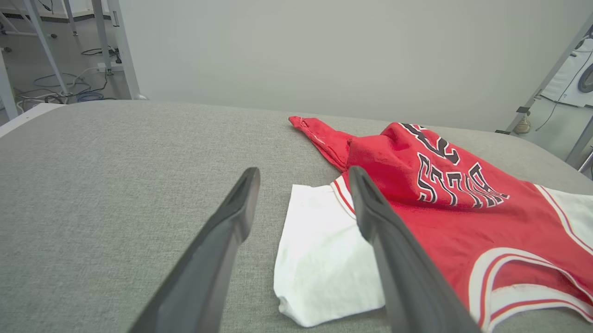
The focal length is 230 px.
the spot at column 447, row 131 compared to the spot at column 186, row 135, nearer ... the spot at column 186, row 135
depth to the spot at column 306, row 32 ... 55.7 cm
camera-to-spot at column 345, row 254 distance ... 20.0 cm
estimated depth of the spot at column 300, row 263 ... 18.7 cm
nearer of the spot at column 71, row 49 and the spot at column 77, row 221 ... the spot at column 77, row 221
